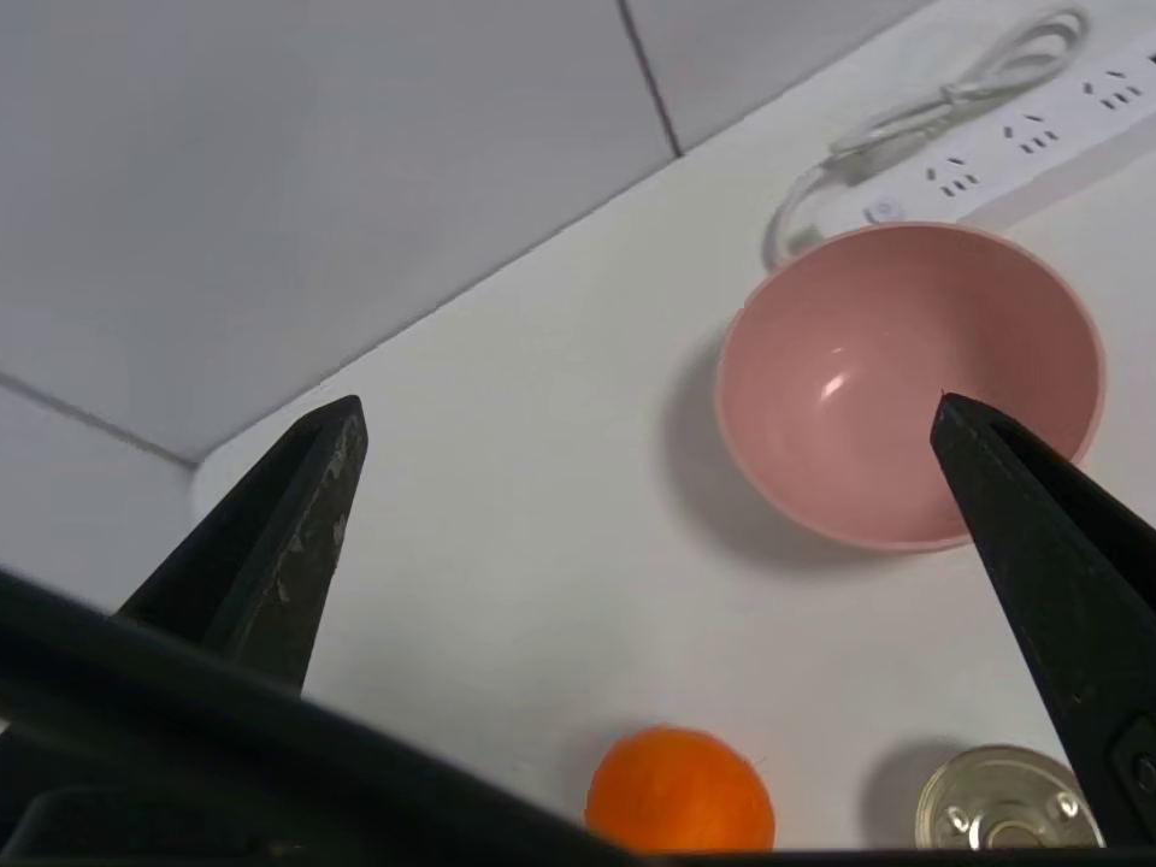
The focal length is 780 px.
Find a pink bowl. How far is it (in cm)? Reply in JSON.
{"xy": [913, 311], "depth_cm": 38.5}
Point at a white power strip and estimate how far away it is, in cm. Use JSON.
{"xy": [1116, 106], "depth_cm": 37.4}
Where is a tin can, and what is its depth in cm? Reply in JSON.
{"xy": [1000, 802], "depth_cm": 27.8}
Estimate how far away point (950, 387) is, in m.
0.376
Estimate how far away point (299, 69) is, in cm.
37.2
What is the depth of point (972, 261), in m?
0.352
